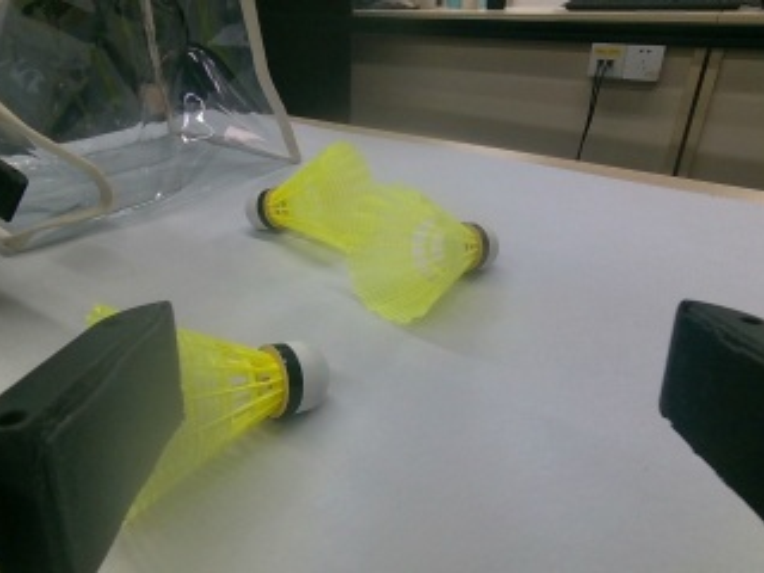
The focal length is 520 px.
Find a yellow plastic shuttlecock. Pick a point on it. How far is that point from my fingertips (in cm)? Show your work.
Where the fingertips would meet: pixel (415, 316), depth ≈ 11.2 cm
Yellow plastic shuttlecock: pixel (421, 247), depth ≈ 26.1 cm
Ahead = object depth - fingertip depth = 26.1 - 11.2 = 14.9 cm
Right of the fingertips ≈ 1.5 cm
Down from the fingertips ≈ -2.6 cm
Straight-line distance = sqrt(ahead^2 + right^2 + down^2) = sqrt(14.9^2 + 1.5^2 + (-2.6)^2) = 15.2 cm
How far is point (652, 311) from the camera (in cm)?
25.0
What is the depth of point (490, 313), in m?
0.252
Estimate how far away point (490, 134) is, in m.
1.567
